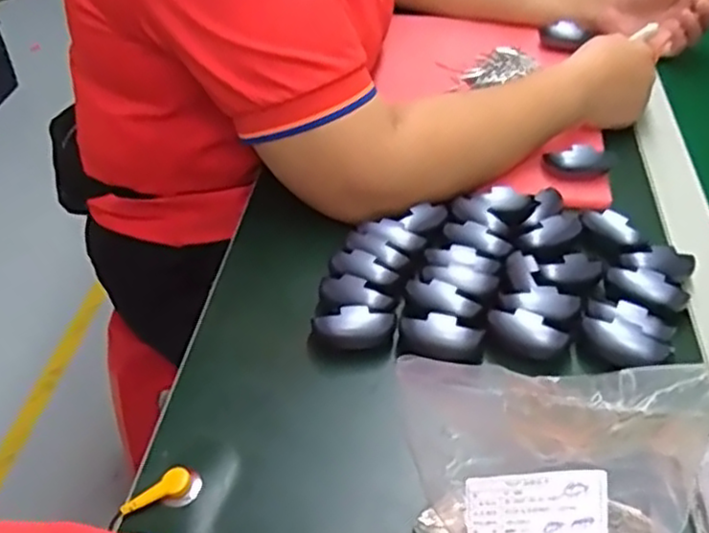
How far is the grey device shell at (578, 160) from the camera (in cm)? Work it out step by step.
Endpoints: (543, 160), (613, 160)
Physical span ≈ 6.1 cm
Span in the image = 613 - 543 = 70 px
Focal length ≈ 690 px
Depth = focal length * physical span / span in the image = 690 * 6.1 / 70 = 60.1 cm
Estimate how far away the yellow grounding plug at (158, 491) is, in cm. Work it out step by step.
Endpoints: (122, 515), (185, 467)
Physical span ≈ 4.6 cm
Span in the image = sqrt((185 - 122)^2 + (515 - 467)^2) = 79 px
Depth = focal length * physical span / span in the image = 690 * 4.6 / 79 = 40.2 cm
